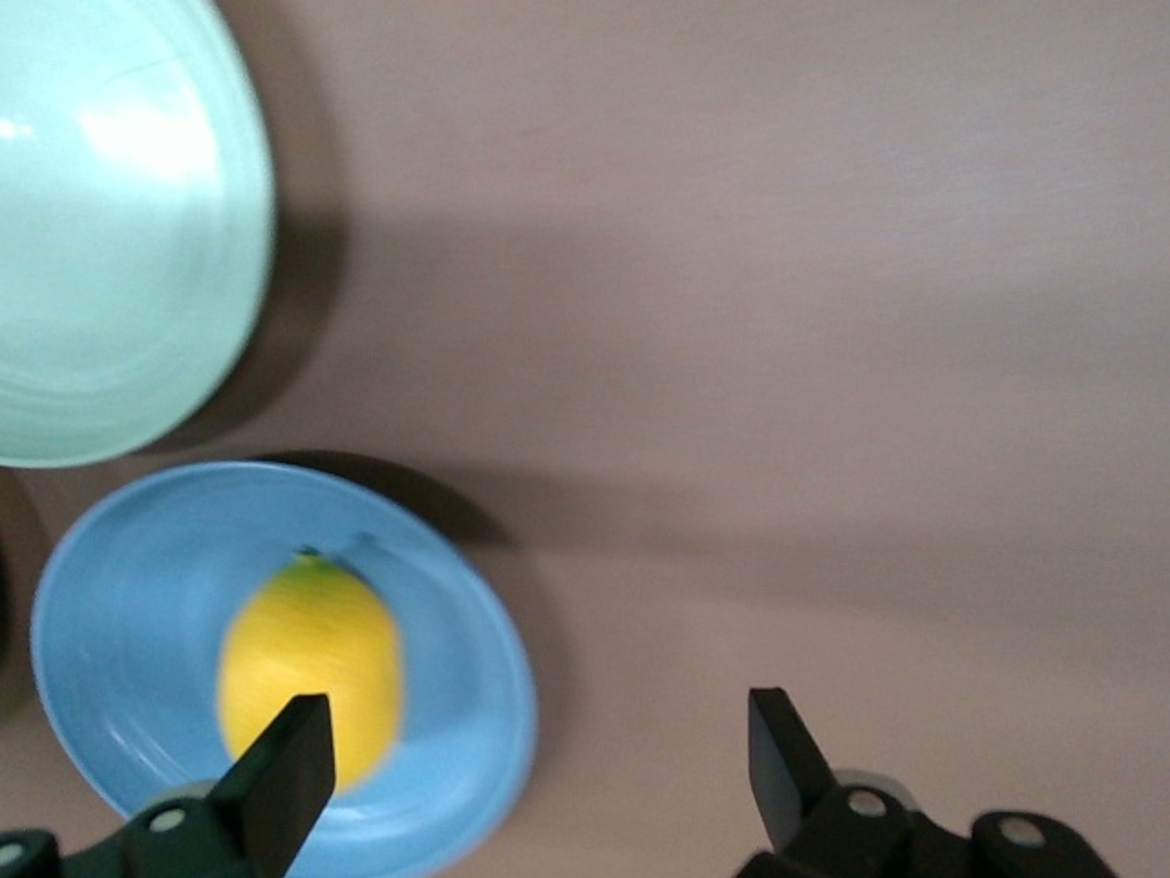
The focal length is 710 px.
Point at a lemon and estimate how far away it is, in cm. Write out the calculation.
Position in the image: (315, 631)
Opposite edges: (224, 640), (403, 693)
Apparent size = √((403 - 224)² + (693 - 640)²) = 187 px
True size ≈ 6.5 cm
Distance from the camera = focal length · true size / apparent size = 710 · 6.5 / 187 = 24.7 cm
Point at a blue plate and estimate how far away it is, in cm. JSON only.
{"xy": [148, 580], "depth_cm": 28.2}
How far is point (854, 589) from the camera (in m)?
0.273
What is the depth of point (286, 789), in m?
0.125
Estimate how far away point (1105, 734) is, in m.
0.284
